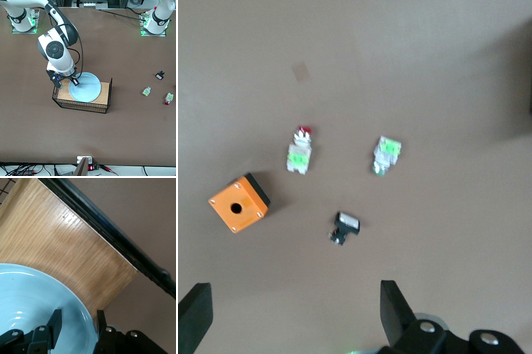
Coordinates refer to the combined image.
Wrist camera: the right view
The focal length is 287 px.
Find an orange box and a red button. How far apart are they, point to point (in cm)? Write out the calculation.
Orange box: pixel (238, 203), depth: about 52.4 cm
Red button: pixel (299, 151), depth: about 51.0 cm
Difference across the image: about 14.8 cm
Depth difference = 52.4 - 51.0 = 1.4 cm
Straight-line distance = sqrt(difference across the image^2 + depth difference^2) = sqrt(14.8^2 + 1.4^2) = 14.9 cm
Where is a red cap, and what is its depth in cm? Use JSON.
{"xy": [305, 130], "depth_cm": 50.7}
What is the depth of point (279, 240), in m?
0.596
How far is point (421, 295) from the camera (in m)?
0.619
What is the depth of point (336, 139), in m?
0.525
